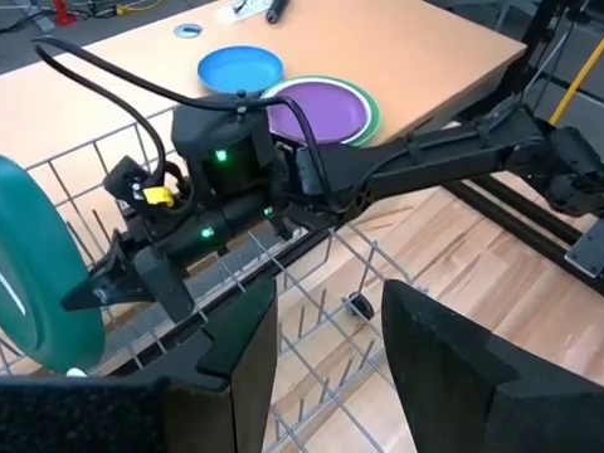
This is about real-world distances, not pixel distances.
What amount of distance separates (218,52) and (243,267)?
0.60m

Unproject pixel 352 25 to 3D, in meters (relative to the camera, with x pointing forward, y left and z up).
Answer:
(1.129, -0.139, 0.552)

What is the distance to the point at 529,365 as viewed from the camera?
0.209 feet

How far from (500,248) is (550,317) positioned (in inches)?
5.01

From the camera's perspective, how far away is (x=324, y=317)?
581 millimetres

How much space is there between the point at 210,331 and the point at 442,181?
34.5 cm

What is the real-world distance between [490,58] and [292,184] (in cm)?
93.1

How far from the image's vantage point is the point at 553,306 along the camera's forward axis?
0.62 m

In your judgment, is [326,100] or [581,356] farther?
[326,100]

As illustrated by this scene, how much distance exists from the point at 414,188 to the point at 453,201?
15.42 inches

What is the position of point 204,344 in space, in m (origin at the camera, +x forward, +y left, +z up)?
(0.069, 0.017, -0.020)

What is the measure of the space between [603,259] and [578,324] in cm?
12.0

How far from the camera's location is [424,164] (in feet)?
1.21

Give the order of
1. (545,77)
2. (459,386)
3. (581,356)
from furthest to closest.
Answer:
(545,77), (581,356), (459,386)

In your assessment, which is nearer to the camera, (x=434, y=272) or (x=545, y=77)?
(x=434, y=272)

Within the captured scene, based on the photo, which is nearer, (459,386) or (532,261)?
(459,386)

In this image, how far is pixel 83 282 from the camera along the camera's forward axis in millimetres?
356

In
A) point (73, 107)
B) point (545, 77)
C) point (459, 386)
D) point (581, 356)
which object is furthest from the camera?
point (545, 77)

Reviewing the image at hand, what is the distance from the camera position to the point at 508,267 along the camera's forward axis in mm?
658

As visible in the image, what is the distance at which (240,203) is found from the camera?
366mm

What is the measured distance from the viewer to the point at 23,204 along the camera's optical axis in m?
0.35

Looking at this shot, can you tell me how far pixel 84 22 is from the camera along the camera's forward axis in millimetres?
2580

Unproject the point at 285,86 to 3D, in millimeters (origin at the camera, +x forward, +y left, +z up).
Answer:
(863, 37, 297)
